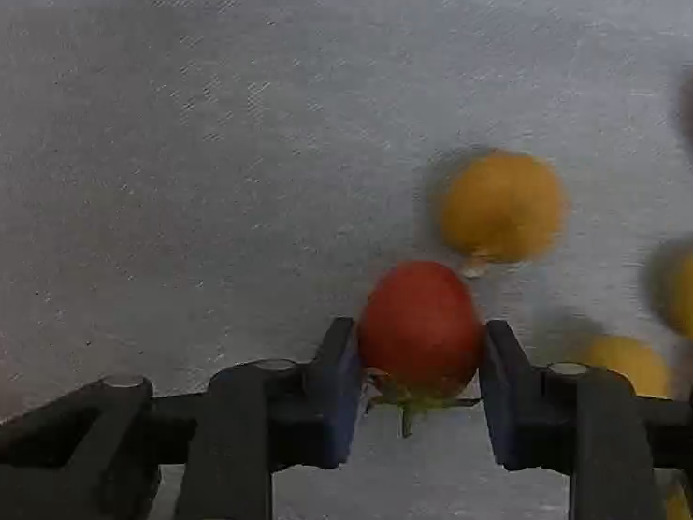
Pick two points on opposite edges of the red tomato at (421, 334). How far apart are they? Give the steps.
Actual size ~ 2.7 cm
Edges: (402, 386), (448, 267)
Apparent size = sqrt((448 - 402)**2 + (386 - 267)**2) = 128 px
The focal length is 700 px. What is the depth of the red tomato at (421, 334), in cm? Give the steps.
Distance from the camera = focal length * actual size / apparent size = 700 * 2.7 / 128 = 14.8 cm
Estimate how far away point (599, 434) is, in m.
0.08
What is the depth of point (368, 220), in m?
0.17
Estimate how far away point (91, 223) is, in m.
0.17
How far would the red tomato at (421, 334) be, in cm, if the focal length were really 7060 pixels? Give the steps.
Distance from the camera = focal length * actual size / apparent size = 7060 * 2.7 / 128 = 148.9 cm
